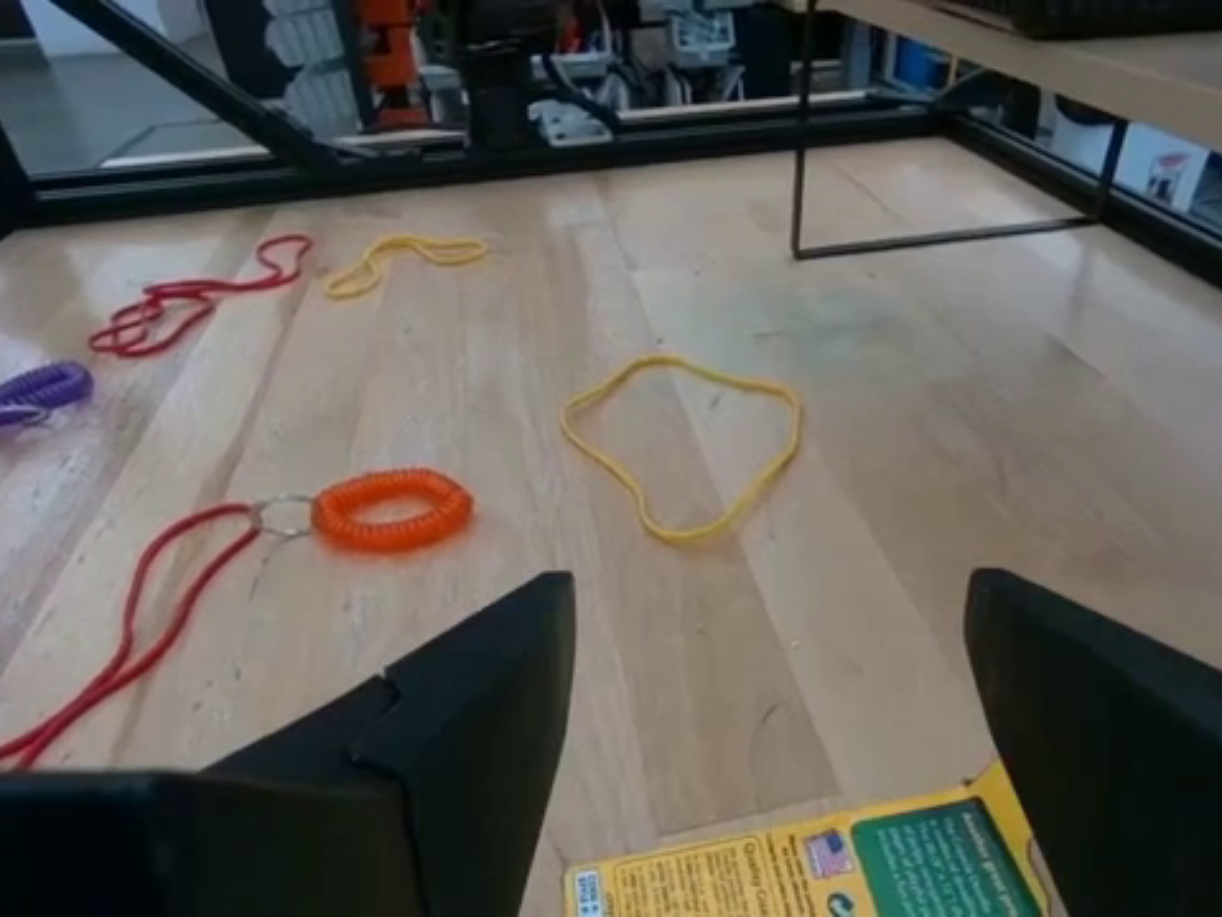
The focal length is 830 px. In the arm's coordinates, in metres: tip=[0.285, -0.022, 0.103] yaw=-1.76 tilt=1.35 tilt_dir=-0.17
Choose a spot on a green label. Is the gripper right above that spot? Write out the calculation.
Green label: pixel (935, 864)
Going straight down, the gripper lands: below the image
Offset right in the image ≈ 0.039 m
Offset up in the image ≈ 0.026 m
Image right, in the arm's axes = (cos(yaw), sin(yaw)) = (cos(-1.76), sin(-1.76)) = (-0.188, -0.982)
Image up, in the arm's axes = (-sin(yaw), cos(yaw)) = (0.982, -0.188)
Move = offset right × image right + offset up × image up = 0.039 × (-0.188, -0.982) + 0.026 × (0.982, -0.188) = (0.018, -0.043) m
Target = tip + move = (0.285, -0.022) + (0.018, -0.043) = (0.303, -0.065) m
Length of the move = √(0.018² + (-0.043)²) = 0.047 m
Lined up (within 0.02 m)? 0.047 ≥ 0.02, so no
